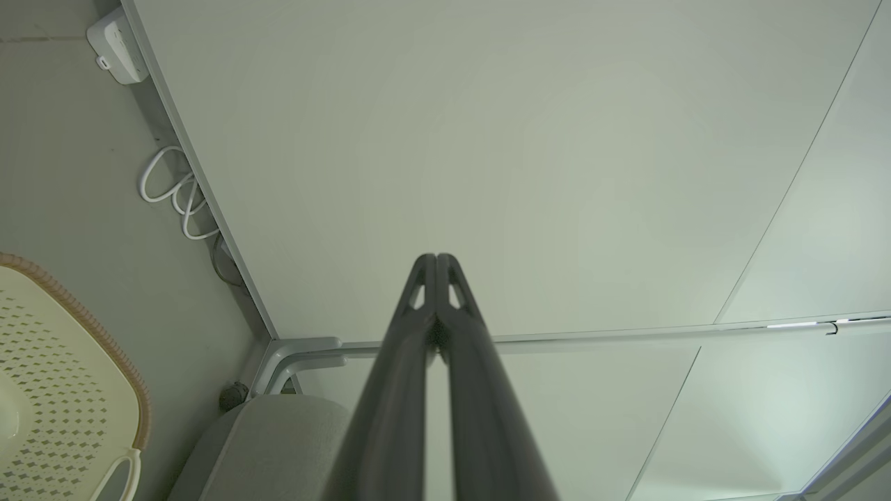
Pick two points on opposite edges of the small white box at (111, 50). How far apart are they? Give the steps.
Physical span ≈ 6.2 cm
Edges: (96, 57), (135, 41)
Span in the image = sqrt((135 - 96)^2 + (57 - 41)^2) = 42 px
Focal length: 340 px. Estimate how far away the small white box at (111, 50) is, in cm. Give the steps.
Depth = focal length * physical span / span in the image = 340 * 6.2 / 42 = 50.2 cm
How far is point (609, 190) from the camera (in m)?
0.668
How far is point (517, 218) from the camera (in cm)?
70.4
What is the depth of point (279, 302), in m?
0.824
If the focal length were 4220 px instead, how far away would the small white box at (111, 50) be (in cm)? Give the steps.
Depth = focal length * physical span / span in the image = 4220 * 6.2 / 42 = 623.0 cm
